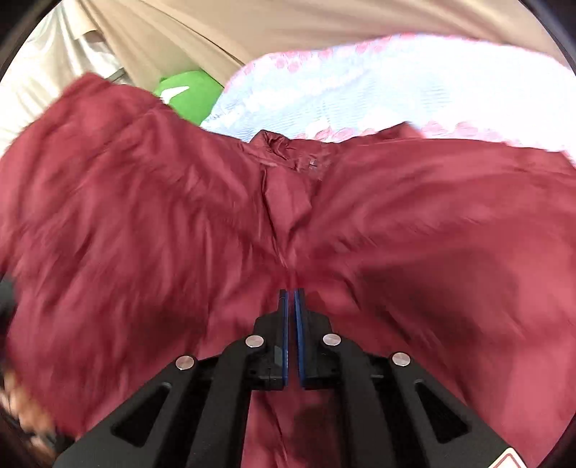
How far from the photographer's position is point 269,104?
16.07 inches

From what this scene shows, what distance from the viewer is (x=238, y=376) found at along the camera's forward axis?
5.7 centimetres

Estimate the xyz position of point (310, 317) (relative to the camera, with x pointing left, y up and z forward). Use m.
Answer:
(-0.010, -0.034, 0.093)

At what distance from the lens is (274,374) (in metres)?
0.065

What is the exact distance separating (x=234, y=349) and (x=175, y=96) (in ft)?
2.438

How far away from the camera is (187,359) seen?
0.063m

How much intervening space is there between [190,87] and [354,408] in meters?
0.796

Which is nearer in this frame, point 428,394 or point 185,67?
point 428,394

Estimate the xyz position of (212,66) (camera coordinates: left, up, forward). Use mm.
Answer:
(232, 533, 490)

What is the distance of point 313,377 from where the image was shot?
0.210 feet

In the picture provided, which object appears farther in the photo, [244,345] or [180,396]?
[244,345]

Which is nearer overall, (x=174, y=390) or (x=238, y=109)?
(x=174, y=390)

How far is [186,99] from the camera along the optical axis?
0.529 m

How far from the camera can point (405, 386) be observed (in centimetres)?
5.0

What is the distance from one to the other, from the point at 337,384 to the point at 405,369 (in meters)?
0.024

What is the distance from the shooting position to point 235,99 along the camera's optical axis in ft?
1.528

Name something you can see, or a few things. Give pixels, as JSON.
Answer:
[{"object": "maroon jacket", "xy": [396, 215]}]

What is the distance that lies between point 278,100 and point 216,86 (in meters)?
0.348
